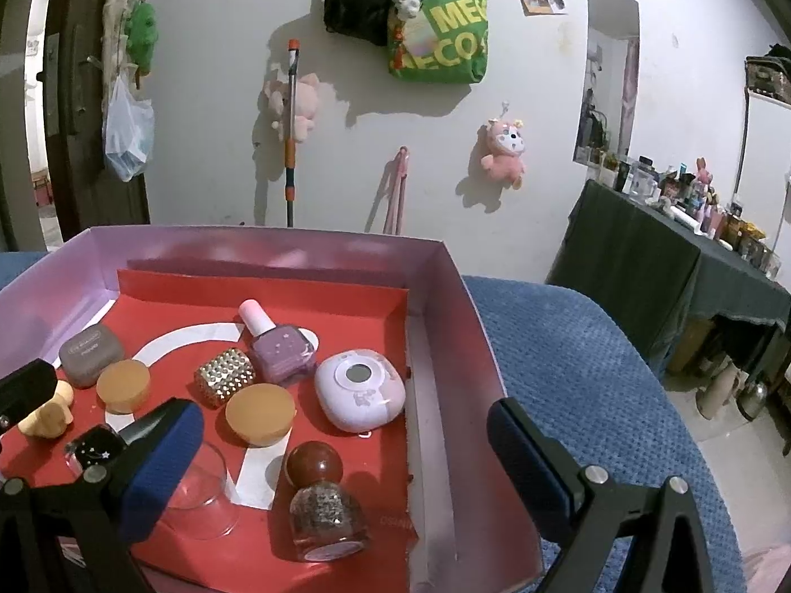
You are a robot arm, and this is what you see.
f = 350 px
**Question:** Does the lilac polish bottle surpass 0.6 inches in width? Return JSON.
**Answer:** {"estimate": true}

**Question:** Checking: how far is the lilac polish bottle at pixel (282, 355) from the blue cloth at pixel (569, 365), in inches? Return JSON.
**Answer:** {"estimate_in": 8.8}

